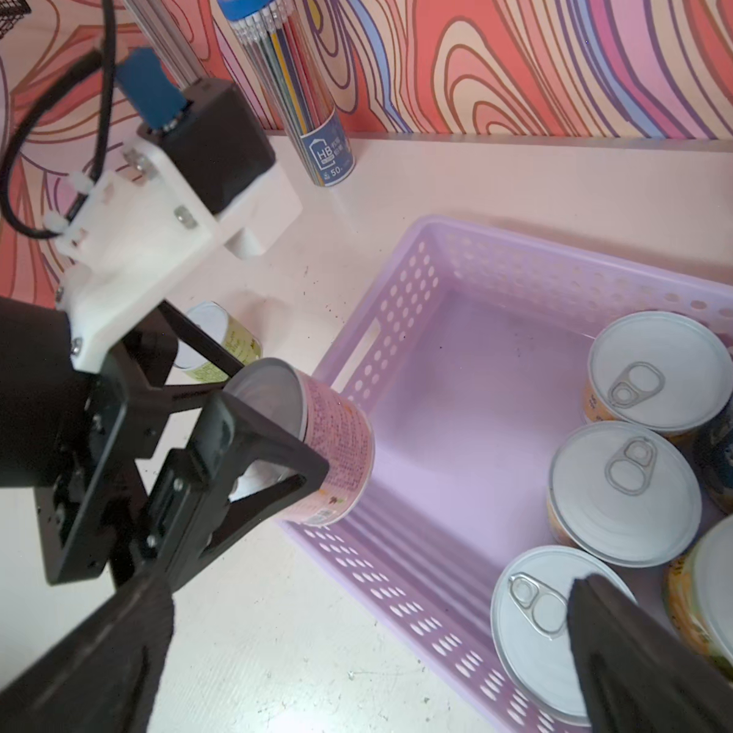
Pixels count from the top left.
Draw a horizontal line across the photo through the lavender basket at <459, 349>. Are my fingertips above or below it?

below

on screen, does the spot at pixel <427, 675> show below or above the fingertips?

below

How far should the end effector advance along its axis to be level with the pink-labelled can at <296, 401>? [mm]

114 mm

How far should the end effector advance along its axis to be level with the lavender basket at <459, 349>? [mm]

283 mm

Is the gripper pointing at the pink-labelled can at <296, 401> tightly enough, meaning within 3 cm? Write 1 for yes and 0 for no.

0

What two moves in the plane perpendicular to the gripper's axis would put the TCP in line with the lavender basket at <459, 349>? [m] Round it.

0.07 m to the right, 0.07 m down

